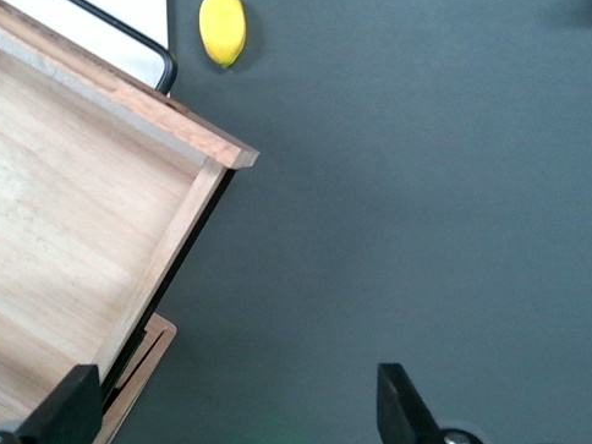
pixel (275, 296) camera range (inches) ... 25
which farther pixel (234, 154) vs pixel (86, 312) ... pixel (86, 312)
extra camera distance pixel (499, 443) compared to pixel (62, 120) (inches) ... 11
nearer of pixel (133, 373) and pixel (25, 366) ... pixel (25, 366)
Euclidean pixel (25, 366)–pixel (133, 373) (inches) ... 4
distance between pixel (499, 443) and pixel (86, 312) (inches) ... 23
